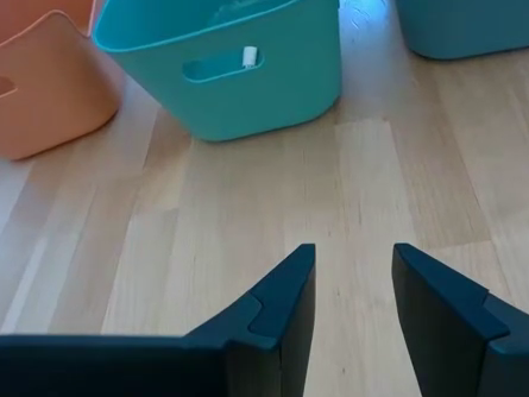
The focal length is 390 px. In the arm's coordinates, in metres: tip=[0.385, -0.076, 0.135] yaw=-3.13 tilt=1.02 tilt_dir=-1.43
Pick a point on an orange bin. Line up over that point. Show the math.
Orange bin: pixel (26, 82)
Where the gripper would land: (390, 375)
Offset right in the picture ≈ -0.293 m
Offset up in the picture ≈ 0.240 m
Picture right, in the arm's axes = (cos(yaw), sin(yaw)) = (cos(-3.13), sin(-3.13)) = (-1.000, -0.012)
Picture up, in the arm's axes = (-sin(yaw), cos(yaw)) = (0.012, -1.000)
Move = offset right · picture right + offset up · picture up = -0.293 · (-1.000, -0.012) + 0.240 · (0.012, -1.000) = (0.296, -0.236) m
Goal = tip + move = (0.385, -0.076) + (0.296, -0.236) = (0.681, -0.312) m
Length of the move = √(0.296² + (-0.236)²) = 0.379 m
Lined up to begin with (within 0.02 m)? 0.379 ≥ 0.02, so no
